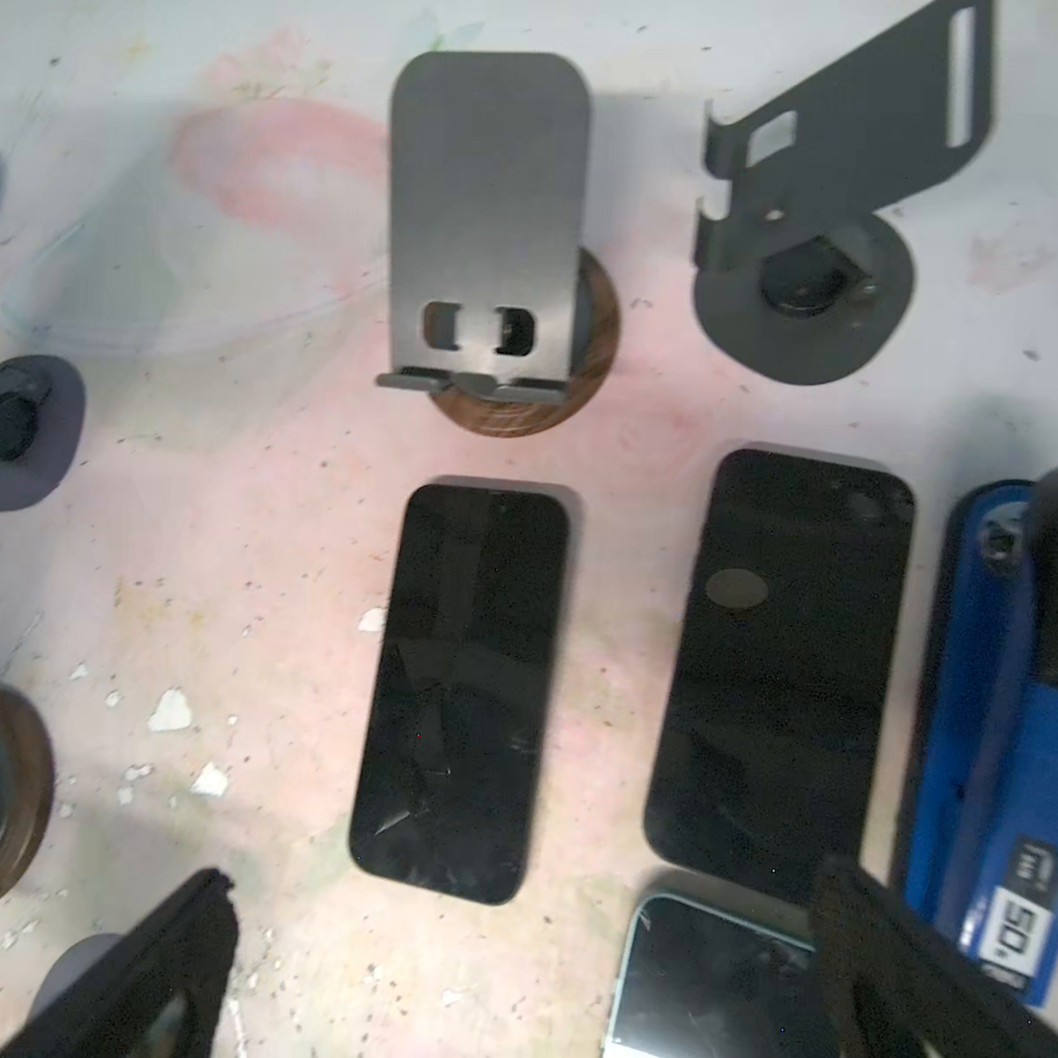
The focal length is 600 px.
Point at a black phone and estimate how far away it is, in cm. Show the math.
Location: (450, 765)
Opposite edges: (376, 679), (546, 703)
Size in pixels = sqrt((546 - 376)^2 + (703 - 679)^2) = 172 px
Physical size: about 7.0 cm
Distance from the camera = focal length * physical size / size in pixels = 600 * 7.0 / 172 = 24.4 cm
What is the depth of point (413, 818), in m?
0.232
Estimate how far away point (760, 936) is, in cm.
20.2
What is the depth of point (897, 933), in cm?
7.5
